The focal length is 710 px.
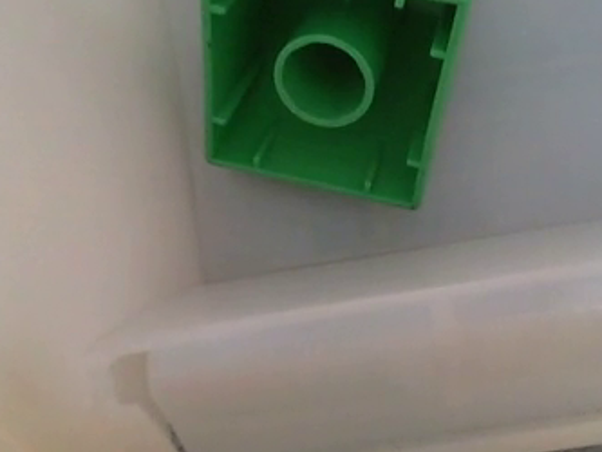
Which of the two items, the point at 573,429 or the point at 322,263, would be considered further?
the point at 322,263

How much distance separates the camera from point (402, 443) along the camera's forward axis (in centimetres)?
7.7

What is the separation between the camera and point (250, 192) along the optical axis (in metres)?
0.114

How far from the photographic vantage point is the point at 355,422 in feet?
0.248

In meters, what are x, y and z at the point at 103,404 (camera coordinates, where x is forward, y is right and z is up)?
(0.072, -0.020, -0.018)

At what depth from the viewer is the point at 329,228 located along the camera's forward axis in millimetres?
114

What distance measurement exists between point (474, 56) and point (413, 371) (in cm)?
5.8

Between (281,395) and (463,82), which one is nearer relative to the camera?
(281,395)

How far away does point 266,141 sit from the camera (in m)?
0.100

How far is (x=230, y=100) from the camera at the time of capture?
9.8cm

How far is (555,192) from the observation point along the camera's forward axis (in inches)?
4.23

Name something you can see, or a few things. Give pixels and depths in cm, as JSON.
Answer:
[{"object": "rt container", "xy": [563, 331], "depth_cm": 6.8}, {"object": "green square brick", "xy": [344, 38], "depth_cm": 8.6}]

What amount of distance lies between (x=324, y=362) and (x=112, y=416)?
0.075 feet

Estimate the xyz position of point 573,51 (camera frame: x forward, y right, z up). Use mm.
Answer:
(107, 42, 26)

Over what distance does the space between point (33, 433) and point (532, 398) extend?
51mm

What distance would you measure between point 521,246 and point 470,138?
0.024 m

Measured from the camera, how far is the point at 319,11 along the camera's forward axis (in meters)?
0.091

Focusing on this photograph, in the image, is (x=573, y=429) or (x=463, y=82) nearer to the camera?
(x=573, y=429)
